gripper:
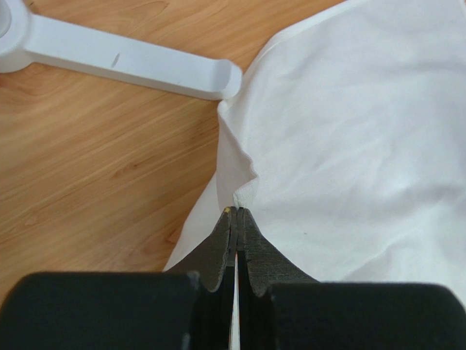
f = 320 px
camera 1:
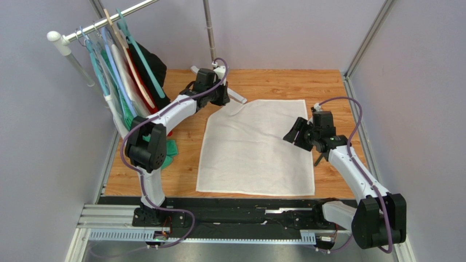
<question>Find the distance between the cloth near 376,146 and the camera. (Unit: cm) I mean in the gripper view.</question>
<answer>~31.6 centimeters</answer>
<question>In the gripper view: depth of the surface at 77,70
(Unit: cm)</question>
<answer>~25.1 centimeters</answer>
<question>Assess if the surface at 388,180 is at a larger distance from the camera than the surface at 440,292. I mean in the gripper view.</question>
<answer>Yes</answer>
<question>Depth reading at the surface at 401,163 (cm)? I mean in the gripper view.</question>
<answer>~32.2 centimeters</answer>
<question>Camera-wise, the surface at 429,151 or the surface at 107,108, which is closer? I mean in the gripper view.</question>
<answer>The surface at 107,108</answer>
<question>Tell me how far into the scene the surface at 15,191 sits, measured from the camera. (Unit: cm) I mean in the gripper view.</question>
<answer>~24.1 centimeters</answer>
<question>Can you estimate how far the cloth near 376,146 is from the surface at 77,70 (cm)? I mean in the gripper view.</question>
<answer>~28.2 centimeters</answer>
